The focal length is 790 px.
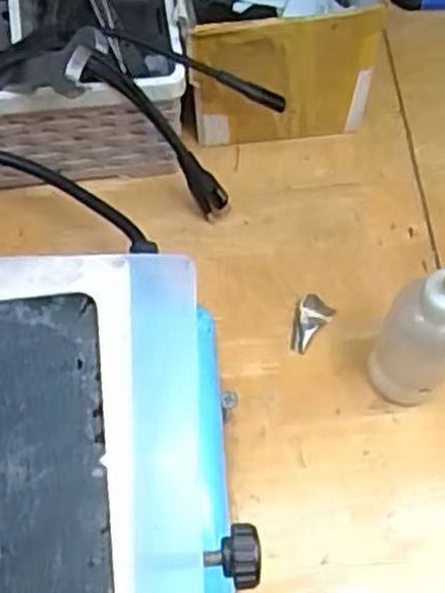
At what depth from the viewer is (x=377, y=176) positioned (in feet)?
1.381

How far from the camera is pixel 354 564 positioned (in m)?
0.336

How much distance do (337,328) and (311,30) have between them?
139 mm

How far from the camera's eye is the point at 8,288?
251mm

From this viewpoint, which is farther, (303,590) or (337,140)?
(337,140)

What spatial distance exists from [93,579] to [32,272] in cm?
9.7

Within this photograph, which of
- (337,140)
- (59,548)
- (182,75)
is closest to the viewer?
(59,548)

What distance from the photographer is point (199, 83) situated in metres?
0.388

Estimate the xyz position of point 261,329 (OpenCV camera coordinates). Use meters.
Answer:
(0.019, 0.016, 0.385)

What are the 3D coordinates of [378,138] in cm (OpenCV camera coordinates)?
(8.5, -8.6, 42.7)

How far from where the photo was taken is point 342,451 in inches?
14.16

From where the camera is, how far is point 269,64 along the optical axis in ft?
1.254

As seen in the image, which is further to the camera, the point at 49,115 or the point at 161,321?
the point at 49,115

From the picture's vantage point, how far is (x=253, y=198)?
0.420 m

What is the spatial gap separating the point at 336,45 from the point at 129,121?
0.344 ft

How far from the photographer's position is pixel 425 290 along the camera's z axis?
0.995 ft

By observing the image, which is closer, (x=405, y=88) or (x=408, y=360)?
(x=408, y=360)

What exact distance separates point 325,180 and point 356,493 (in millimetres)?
166

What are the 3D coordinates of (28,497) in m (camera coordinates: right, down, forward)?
(-0.053, 0.055, 0.219)

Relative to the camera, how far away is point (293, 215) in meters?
0.414

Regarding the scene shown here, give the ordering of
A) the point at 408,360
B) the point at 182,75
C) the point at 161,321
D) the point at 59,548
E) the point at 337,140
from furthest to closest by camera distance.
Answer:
the point at 337,140 > the point at 182,75 > the point at 408,360 > the point at 161,321 > the point at 59,548

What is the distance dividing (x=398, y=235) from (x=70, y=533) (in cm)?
25.4

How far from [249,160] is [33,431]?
24.3cm
